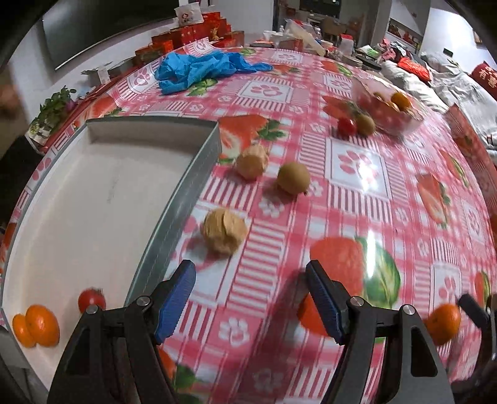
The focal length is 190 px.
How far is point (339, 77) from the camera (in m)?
0.31
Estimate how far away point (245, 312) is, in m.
0.11
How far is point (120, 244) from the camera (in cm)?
12.5
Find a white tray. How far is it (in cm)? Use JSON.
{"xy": [90, 219], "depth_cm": 13.4}
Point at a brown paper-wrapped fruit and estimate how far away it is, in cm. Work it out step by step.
Position in the image: (223, 230)
Edges: (204, 220), (241, 243)
Size in the image = √((241 - 204)² + (243 - 220)²) = 44 px
Physical size ≈ 2.7 cm
Distance from the camera = focal length × physical size / size in the image = 190 × 2.7 / 44 = 11.7 cm
